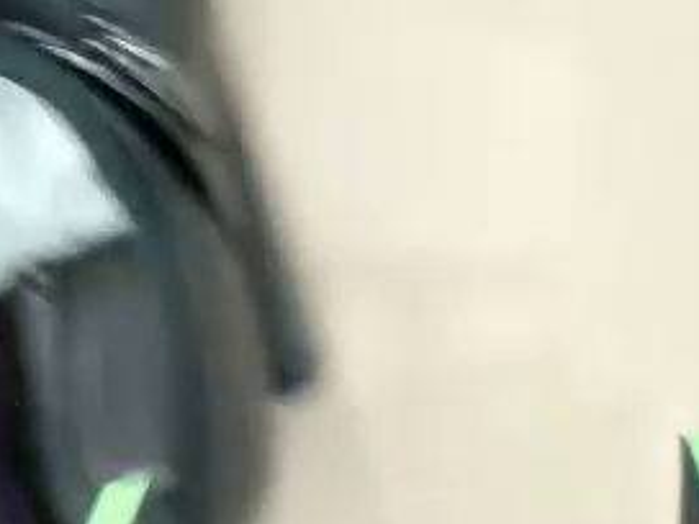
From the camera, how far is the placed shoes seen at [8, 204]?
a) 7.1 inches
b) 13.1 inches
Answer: a
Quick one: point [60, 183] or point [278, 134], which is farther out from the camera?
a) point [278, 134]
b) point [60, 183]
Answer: a
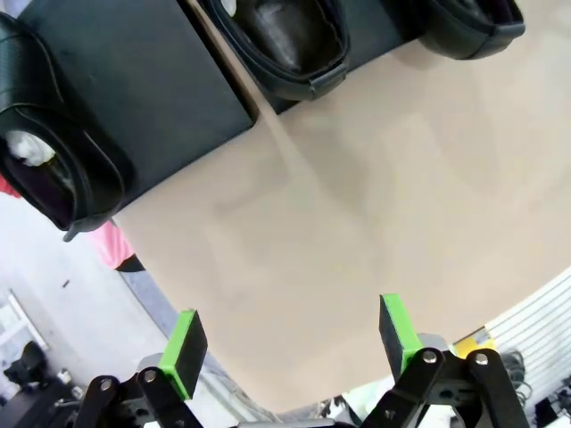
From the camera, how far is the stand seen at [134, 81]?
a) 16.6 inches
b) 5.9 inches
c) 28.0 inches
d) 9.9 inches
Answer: d
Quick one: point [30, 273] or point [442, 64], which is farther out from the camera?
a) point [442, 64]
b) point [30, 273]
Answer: b
